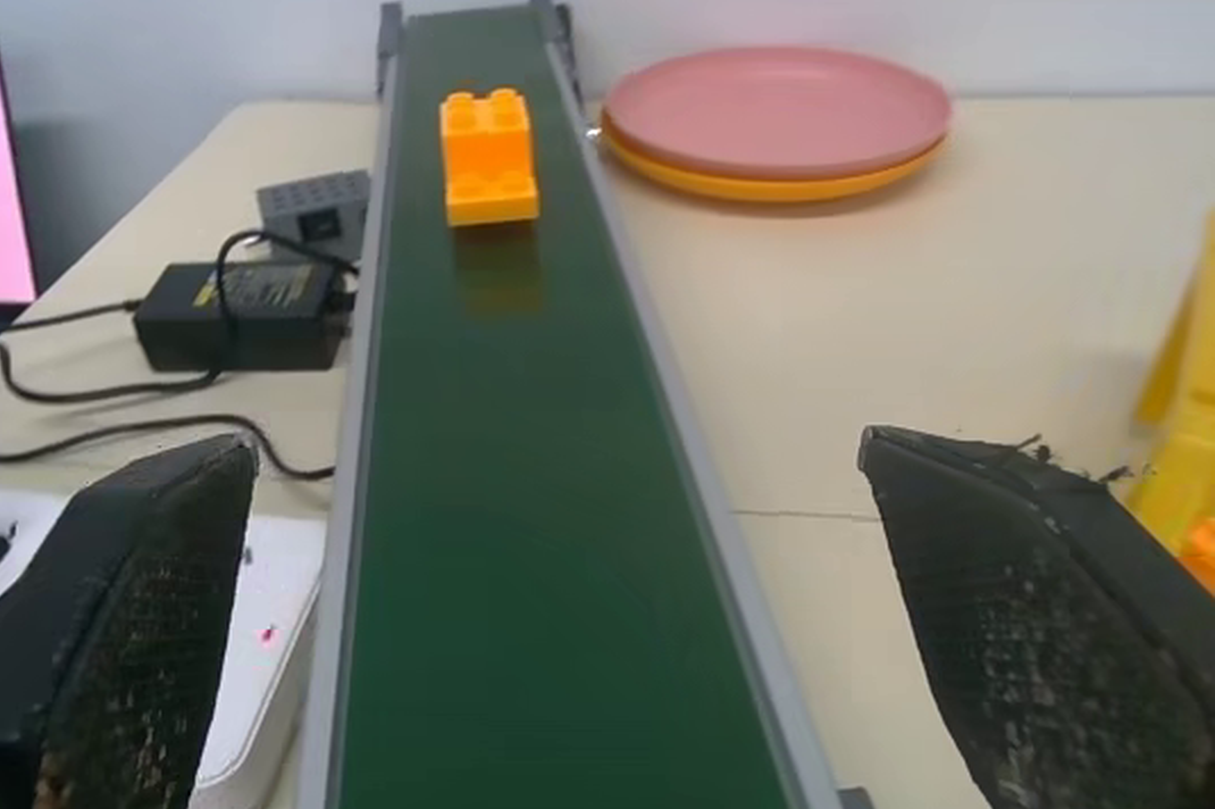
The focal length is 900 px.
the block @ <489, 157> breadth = 0.04 m.
